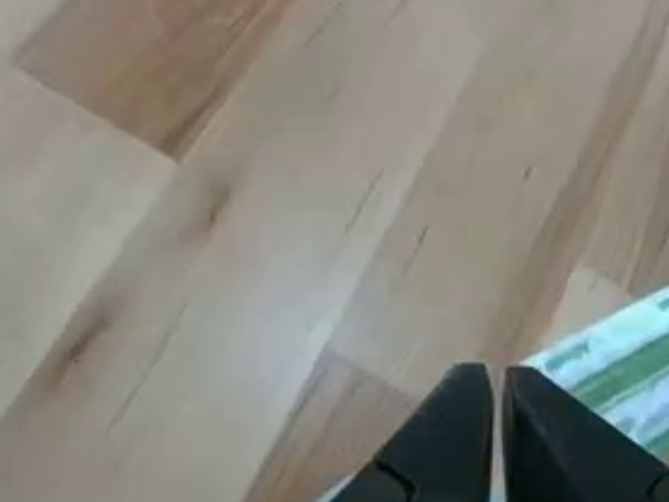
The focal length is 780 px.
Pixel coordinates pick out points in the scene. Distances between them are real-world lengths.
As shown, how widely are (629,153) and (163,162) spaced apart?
4.60 inches

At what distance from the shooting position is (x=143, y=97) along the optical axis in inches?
6.64

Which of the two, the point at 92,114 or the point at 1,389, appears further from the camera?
the point at 92,114

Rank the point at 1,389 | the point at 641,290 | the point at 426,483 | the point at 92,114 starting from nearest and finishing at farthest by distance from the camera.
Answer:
the point at 426,483
the point at 1,389
the point at 92,114
the point at 641,290

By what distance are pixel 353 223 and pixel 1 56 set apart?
77 millimetres

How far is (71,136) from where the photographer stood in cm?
16.2

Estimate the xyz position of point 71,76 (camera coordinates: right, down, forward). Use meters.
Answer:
(-0.052, -0.035, 0.166)

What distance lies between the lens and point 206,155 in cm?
16.8

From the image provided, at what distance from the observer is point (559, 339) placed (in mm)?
175

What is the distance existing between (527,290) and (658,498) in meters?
0.115

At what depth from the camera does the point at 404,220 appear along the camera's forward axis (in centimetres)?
17.5

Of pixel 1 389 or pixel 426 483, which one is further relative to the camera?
pixel 1 389

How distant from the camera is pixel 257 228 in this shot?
16.6cm

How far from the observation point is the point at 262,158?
0.171 metres

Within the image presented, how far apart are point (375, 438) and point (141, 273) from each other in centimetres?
5.6

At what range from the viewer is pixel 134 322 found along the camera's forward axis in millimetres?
153

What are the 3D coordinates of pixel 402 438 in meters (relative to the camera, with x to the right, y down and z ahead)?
(0.007, 0.020, 0.081)

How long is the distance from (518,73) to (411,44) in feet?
0.095

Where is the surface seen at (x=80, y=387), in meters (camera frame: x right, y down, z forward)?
(-0.045, 0.025, 0.147)

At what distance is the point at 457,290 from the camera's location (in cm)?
17.3

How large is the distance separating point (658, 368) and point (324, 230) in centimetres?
8.5

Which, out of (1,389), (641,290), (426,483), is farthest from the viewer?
(641,290)

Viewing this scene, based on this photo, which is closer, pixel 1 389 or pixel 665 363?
pixel 1 389
